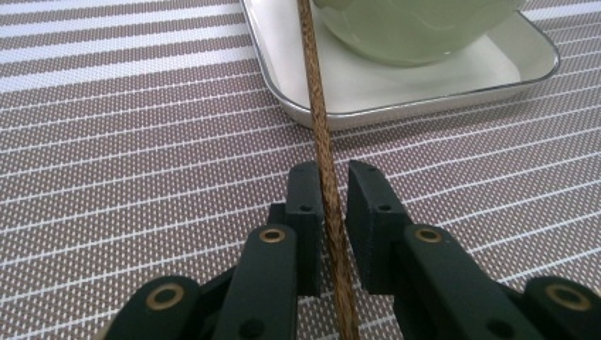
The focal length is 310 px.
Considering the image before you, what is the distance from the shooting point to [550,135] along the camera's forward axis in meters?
0.150

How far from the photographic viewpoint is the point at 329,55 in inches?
6.63

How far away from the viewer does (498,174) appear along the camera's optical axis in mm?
136

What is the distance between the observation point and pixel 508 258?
0.380 feet

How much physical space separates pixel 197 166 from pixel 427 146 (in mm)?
103

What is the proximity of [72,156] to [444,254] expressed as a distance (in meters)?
0.145

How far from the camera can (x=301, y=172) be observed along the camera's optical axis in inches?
3.80

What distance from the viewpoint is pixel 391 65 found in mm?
164

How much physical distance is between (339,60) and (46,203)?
0.148 metres

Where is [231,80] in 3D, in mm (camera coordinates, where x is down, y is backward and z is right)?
(-47, -159, -36)

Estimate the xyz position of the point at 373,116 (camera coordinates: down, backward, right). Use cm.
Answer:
(-2.3, -13.2, 3.1)

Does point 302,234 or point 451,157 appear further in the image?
point 451,157

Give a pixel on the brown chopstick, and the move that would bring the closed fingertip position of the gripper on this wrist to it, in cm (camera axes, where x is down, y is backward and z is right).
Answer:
(321, 121), offset (-2.6, -0.2, -0.2)

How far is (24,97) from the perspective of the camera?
146 millimetres

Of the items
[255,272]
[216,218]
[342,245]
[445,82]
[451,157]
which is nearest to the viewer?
[255,272]

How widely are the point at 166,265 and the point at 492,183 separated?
0.448ft

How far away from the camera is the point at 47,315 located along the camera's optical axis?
98mm

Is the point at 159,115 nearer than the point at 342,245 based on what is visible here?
No
